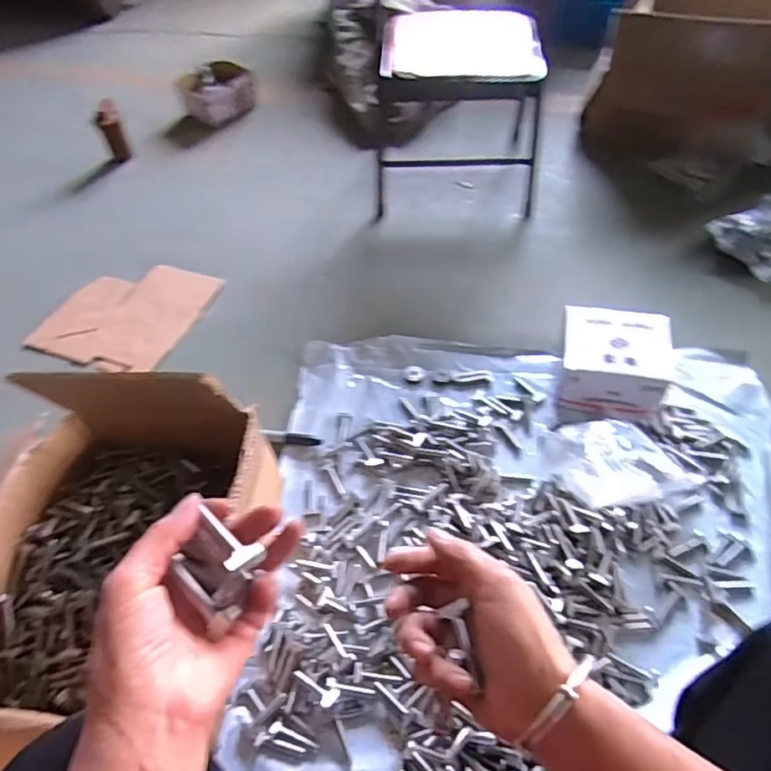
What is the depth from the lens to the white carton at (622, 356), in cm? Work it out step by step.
Edge pixels: (561, 362), (673, 362)
Real span parallel to the image plane ≈ 16.6 cm
Span in pixels = 673 - 561 = 112 px
Focal length ≈ 560 px
Distance from the camera = focal length · real span / span in pixels = 560 · 16.6 / 112 = 83.0 cm
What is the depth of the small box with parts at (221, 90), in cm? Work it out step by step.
Edge pixels: (178, 90), (256, 90)
Real span parallel to the image plane ≈ 20.2 cm
Span in pixels = 256 - 178 = 78 px
Distance from the camera = focal length · real span / span in pixels = 560 · 20.2 / 78 = 145.0 cm
